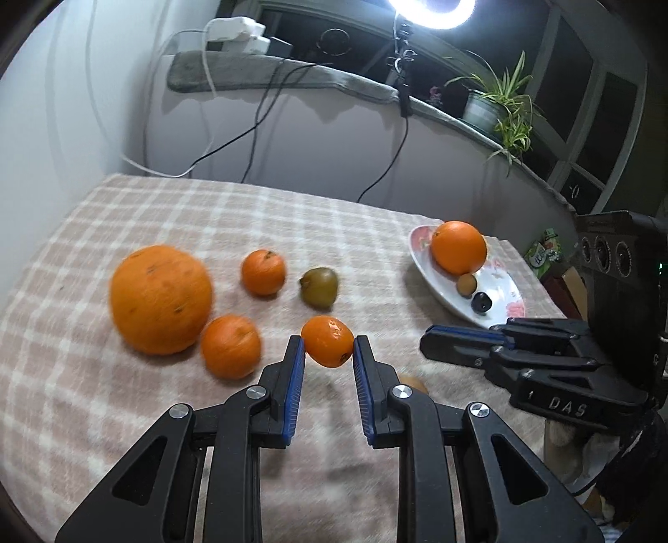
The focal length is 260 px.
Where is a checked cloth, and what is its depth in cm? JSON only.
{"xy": [209, 217], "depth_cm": 25.6}
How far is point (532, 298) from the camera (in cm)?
35.6
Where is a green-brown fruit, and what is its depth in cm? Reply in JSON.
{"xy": [320, 286], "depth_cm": 20.1}
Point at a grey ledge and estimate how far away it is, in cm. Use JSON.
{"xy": [267, 73], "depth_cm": 33.2}
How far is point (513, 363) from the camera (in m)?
0.094
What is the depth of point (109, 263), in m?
0.172
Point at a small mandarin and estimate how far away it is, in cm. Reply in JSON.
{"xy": [328, 341], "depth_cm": 11.8}
